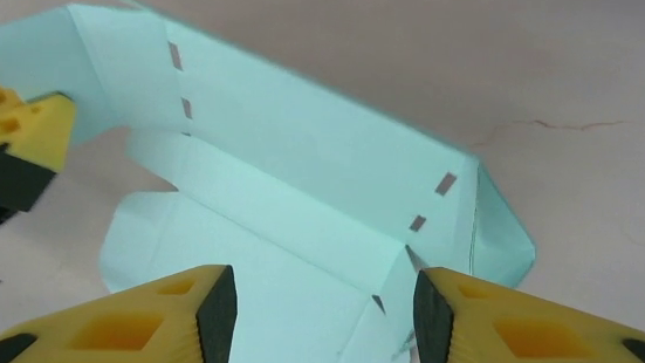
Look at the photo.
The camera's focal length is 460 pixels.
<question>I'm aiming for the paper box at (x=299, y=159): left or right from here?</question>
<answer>left</answer>
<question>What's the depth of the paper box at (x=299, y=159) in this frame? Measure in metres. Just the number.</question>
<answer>0.26</answer>
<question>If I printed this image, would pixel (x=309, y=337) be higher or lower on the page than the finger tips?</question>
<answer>lower</answer>
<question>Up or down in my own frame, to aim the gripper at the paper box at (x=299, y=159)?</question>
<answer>down</answer>
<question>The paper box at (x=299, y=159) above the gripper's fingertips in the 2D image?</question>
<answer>yes</answer>
